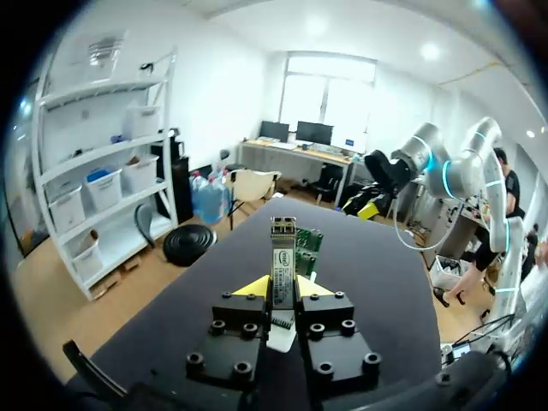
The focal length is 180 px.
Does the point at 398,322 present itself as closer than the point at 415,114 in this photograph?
Yes

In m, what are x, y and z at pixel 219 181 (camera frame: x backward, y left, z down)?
(-1.940, 0.712, -0.321)

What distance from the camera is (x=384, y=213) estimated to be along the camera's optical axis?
2.60 metres

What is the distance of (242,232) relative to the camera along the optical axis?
0.58 m

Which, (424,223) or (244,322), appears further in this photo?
(424,223)

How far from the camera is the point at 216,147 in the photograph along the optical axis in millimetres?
2468

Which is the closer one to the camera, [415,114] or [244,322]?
[244,322]

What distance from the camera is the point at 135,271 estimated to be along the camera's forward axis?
43.30 inches

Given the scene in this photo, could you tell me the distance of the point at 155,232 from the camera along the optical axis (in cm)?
135.3

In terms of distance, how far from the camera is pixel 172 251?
0.76 meters

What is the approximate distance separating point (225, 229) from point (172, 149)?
1.04m

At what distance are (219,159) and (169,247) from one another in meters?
2.13

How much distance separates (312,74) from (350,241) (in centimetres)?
325.4

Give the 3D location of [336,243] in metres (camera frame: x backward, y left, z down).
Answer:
(-0.587, -0.185, 0.116)

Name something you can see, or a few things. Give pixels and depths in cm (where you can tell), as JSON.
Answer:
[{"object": "green boards", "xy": [308, 241], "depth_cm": 36.9}, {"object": "desk", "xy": [360, 274], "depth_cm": 46.0}, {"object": "module", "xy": [282, 255]}]

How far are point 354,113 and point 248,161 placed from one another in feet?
6.94

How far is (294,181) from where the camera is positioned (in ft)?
10.82

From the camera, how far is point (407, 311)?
33.0 cm
